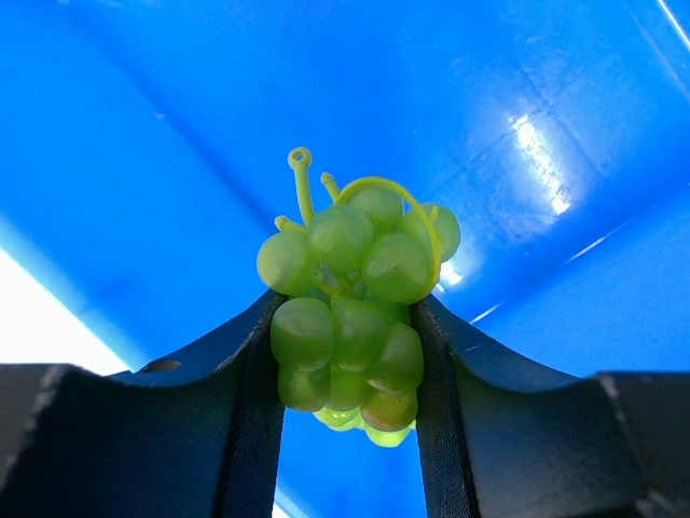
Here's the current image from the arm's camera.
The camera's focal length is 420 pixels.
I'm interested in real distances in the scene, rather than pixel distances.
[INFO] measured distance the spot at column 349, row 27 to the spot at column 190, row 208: 13.1 cm.
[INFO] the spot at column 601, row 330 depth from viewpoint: 25.6 cm.
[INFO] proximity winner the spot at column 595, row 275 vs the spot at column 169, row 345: The spot at column 169, row 345.
